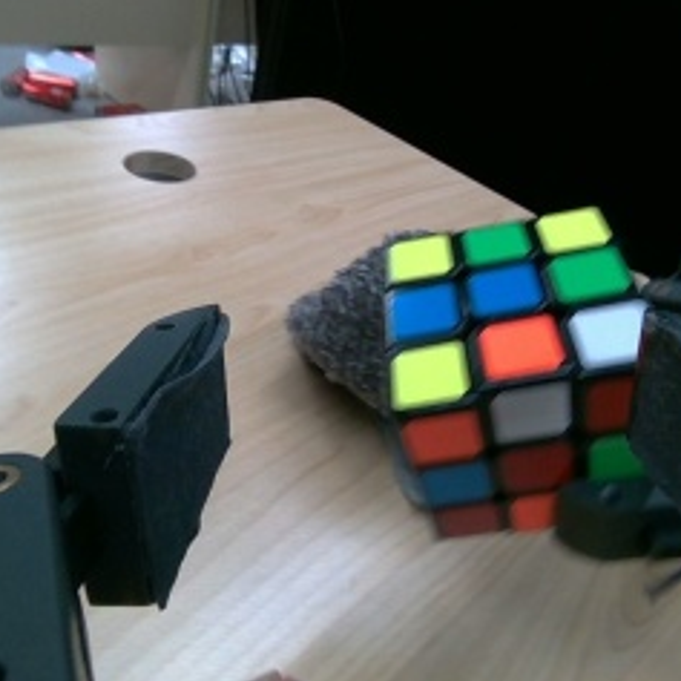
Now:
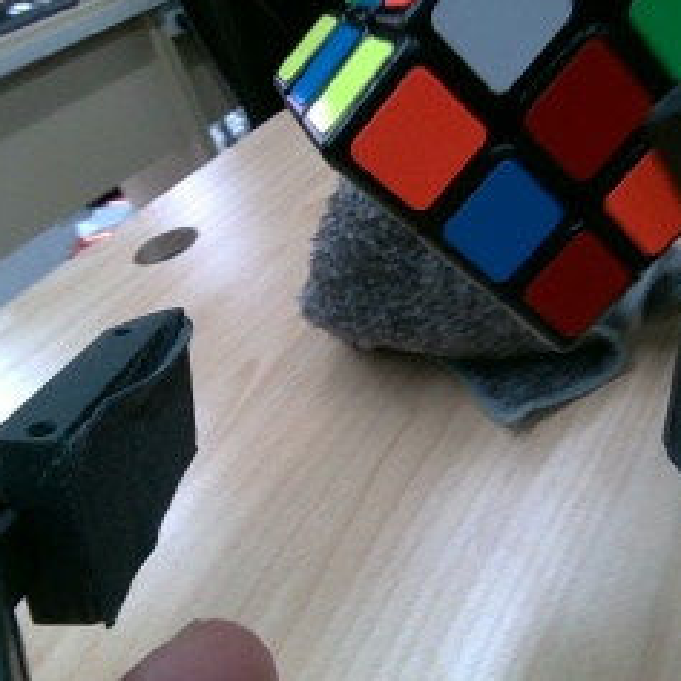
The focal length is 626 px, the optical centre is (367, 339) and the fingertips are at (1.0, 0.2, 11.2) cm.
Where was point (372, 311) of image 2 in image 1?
[354, 356]
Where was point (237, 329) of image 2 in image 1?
[205, 288]
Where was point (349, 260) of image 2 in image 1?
[360, 306]
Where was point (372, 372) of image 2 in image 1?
[314, 395]
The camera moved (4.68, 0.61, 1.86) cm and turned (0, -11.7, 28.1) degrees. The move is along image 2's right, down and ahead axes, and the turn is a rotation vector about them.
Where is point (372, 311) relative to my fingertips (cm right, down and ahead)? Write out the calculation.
Match in image 1: (354, 356)
Lens distortion: small
With the camera's turn undone = (354, 356) rotated by (0, 11.7, -28.1) degrees = (488, 329)
Disparity in x = 488 − 372 = 116 px
Pixels from centre = 488 − 367 = 121 px
Depth = (focal length × move right − pixels from centre × move ahead) ÷ disparity = (626 × 4.68 − 121 × 1.86) ÷ 116 = (2929.68 − 225.06) ÷ 116 = 2704.62 ÷ 116 = 23.3 cm
Right of the camera = (x − centre x) × depth ÷ focal length = (372 − 367) × 23.3 ÷ 626 = 0.2 cm
Down from the camera = (y − centre y) × depth ÷ focal length = (311 − 339) × 23.3 ÷ 626 = -1.0 cm
From the fingertips = (right, down, depth) − fingertips = (0.2, -1.0, 23.3) − (1.0, 0.2, 11.2) = (-0.8, -1.2, 12.1) cm
Between the fingers? no
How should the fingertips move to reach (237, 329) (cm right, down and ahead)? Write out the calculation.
Match in image 1: (205, 288)
Lens distortion: small
With the camera's turn undone = (205, 288) rotated by (0, 11.7, -28.1) degrees = (327, 339)
Disparity in x = 327 − 237 = 90 px
Pixels from centre = 327 − 367 = -40 px
Depth = (focal length × move right − pixels from centre × move ahead) ÷ disparity = (626 × 4.68 − (-40) × 1.86) ÷ 90 = (2929.68 − (-74.4)) ÷ 90 = 3004.08 ÷ 90 = 33.4 cm
Right of the camera = (x − centre x) × depth ÷ focal length = (237 − 367) × 33.4 ÷ 626 = -6.9 cm
Down from the camera = (y − centre y) × depth ÷ focal length = (329 − 339) × 33.4 ÷ 626 = -0.5 cm
From the fingertips = (right, down, depth) − fingertips = (-6.9, -0.5, 33.4) − (1.0, 0.2, 11.2) = (-7.9, -0.7, 22.2) cm
Between the fingers? no
